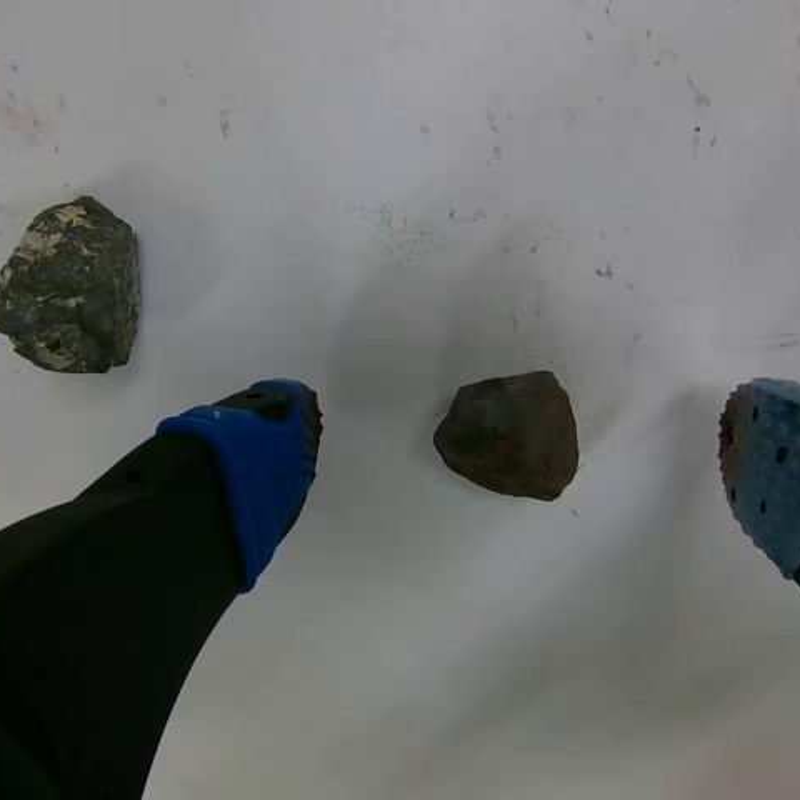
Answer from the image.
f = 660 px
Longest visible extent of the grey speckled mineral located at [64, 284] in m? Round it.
about 0.03m
